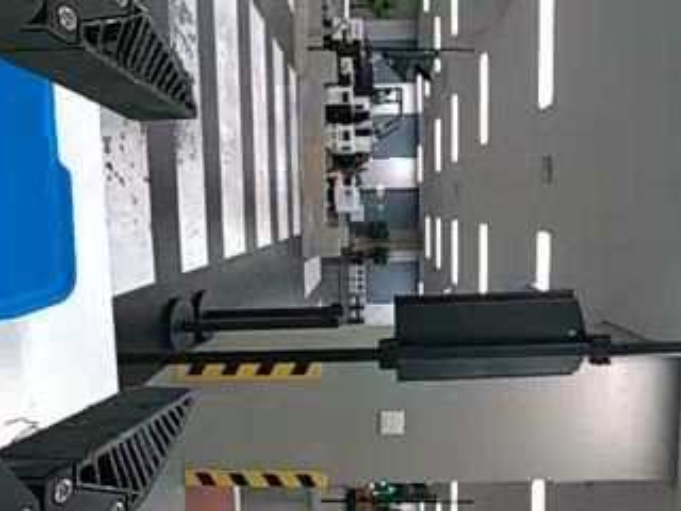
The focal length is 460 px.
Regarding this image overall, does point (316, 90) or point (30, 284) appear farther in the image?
point (316, 90)

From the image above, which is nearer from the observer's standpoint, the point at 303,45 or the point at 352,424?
the point at 352,424

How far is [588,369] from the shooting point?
235.3 cm

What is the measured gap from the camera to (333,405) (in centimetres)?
248.9

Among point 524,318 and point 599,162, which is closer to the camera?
point 524,318

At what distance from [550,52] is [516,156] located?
4.209 feet

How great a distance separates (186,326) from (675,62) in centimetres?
300.2

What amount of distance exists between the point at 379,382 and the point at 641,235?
1.818 metres

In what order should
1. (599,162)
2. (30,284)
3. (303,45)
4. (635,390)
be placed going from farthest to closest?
(303,45)
(599,162)
(635,390)
(30,284)

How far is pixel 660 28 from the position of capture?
97.38 inches

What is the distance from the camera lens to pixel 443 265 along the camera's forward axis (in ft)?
30.989

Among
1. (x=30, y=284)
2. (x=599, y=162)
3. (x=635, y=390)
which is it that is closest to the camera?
(x=30, y=284)

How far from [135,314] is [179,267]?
52.9 centimetres

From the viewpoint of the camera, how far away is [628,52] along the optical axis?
2.802 metres

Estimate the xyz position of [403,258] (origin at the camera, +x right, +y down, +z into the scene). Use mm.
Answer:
(1644, 86, 11915)

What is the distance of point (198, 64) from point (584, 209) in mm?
2940

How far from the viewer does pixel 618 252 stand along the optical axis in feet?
9.675

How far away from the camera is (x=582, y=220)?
3494mm

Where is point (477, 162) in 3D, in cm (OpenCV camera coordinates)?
(216.1, -145.4, 711.9)

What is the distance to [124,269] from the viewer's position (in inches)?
81.10

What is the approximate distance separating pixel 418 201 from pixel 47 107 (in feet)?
37.993

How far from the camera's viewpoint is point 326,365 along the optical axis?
97.54 inches

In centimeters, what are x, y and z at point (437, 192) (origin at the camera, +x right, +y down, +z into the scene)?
(217.8, -140.5, 1022.0)
